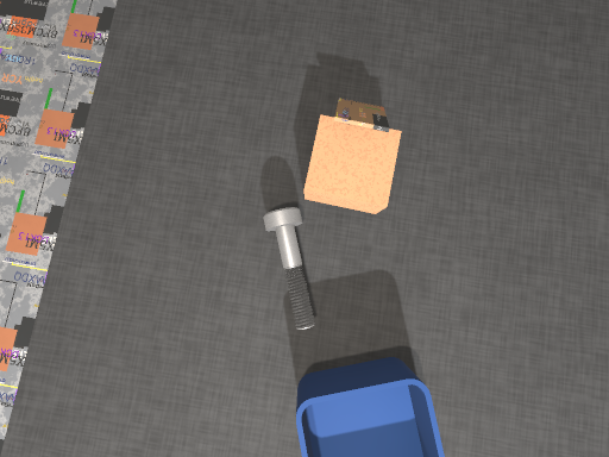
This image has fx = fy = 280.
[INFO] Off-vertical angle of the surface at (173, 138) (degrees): 90
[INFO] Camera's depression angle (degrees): 84
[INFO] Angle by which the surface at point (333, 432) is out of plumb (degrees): 90
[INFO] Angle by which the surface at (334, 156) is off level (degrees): 0
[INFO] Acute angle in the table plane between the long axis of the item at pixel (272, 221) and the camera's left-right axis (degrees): 77
